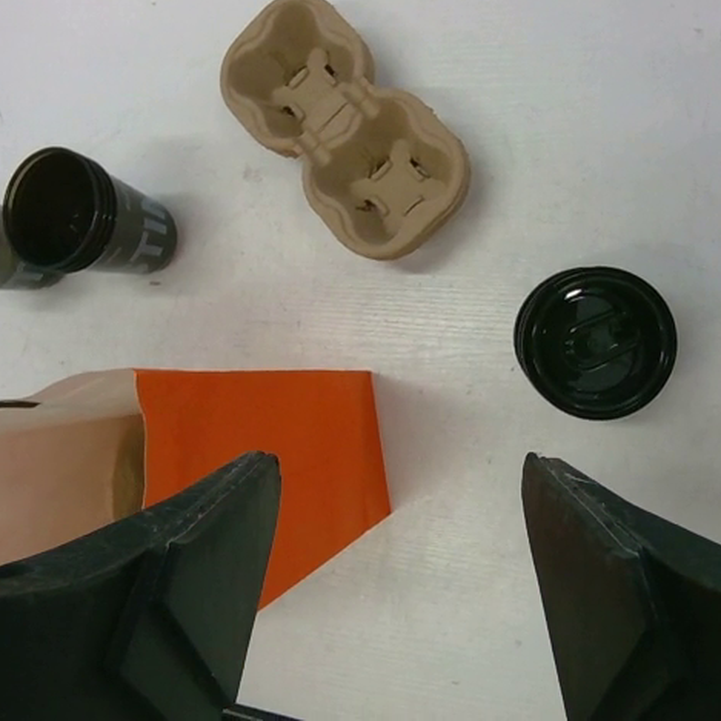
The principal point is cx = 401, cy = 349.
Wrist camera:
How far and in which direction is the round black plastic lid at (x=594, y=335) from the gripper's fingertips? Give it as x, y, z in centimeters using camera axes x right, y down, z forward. [12.1, -2.7, 22.1]
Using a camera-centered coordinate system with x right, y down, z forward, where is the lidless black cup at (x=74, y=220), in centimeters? [-24.3, -9.6, 44.7]
